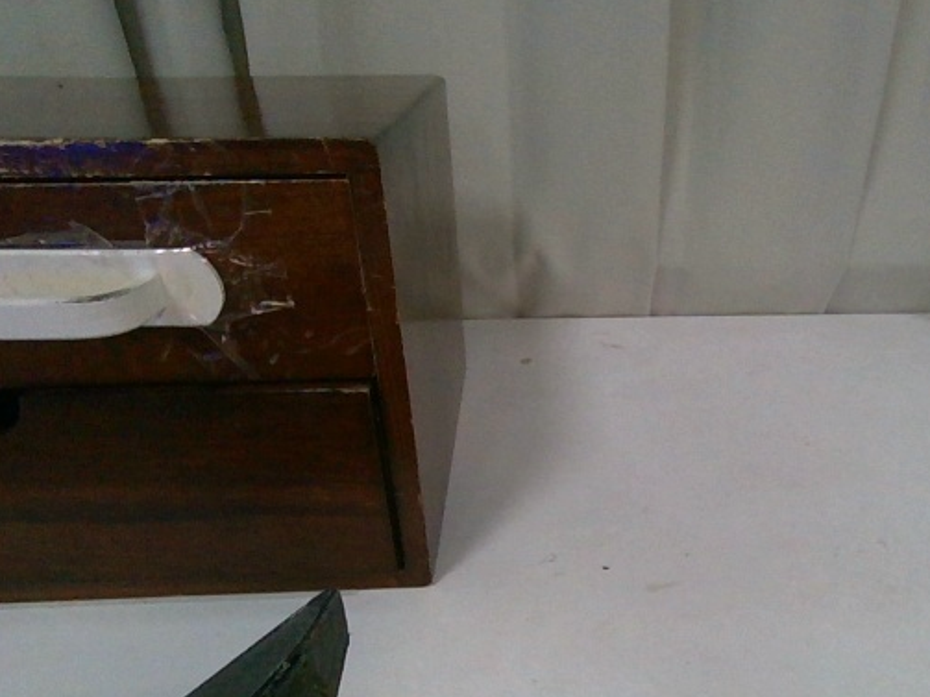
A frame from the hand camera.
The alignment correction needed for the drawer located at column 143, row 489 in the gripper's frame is 200 mm left and 111 mm down.
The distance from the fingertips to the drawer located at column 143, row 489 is 300 mm.
